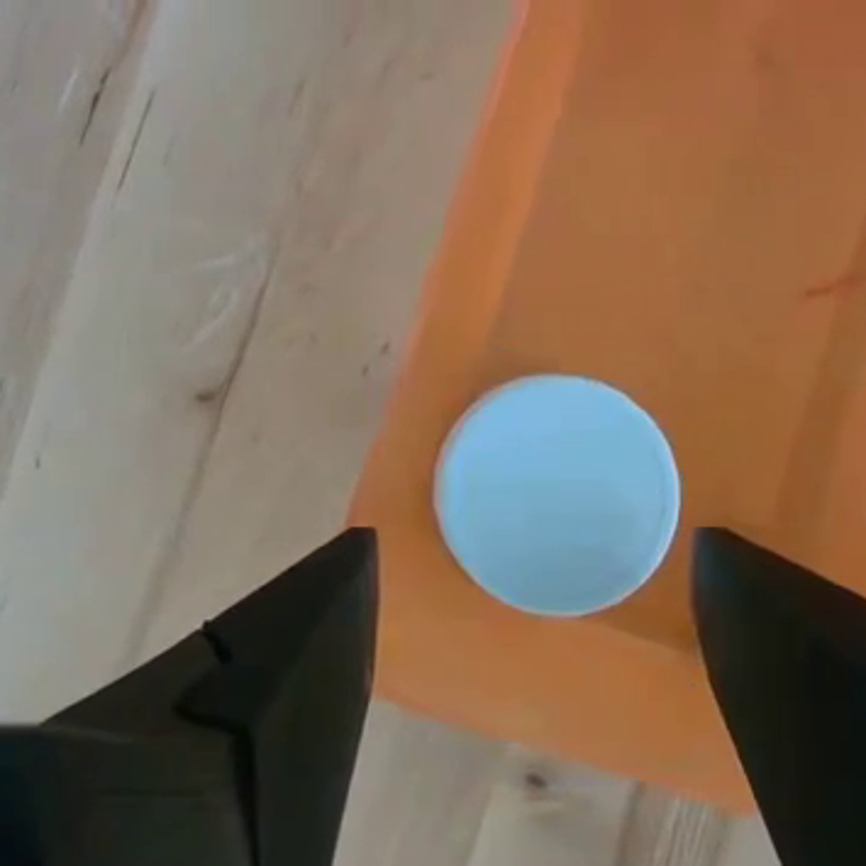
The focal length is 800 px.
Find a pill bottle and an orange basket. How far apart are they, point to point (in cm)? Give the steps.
Pill bottle: at (557, 493), depth ≈ 11.9 cm
Orange basket: at (776, 269), depth ≈ 19.1 cm
Gap across the image ≈ 7.7 cm
Depth gap = 19.1 − 11.9 = 7.2 cm
Total distance = √(gap across the image² + depth gap²) = √(7.7² + 7.2²) = 10.5 cm
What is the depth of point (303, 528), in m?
0.191
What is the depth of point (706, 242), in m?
0.191
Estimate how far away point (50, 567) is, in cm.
19.2
